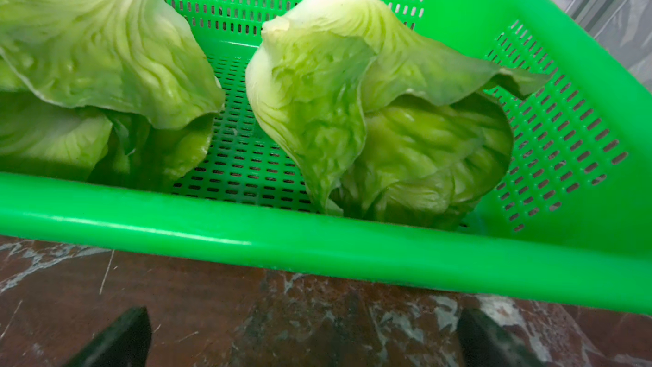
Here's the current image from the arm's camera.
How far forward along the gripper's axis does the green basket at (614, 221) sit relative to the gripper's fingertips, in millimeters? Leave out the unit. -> 44
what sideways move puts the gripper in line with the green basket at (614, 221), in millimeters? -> 133 right
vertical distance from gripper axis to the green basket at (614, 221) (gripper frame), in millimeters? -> 1 up
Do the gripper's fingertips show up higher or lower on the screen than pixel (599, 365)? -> higher
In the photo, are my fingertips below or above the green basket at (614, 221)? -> below
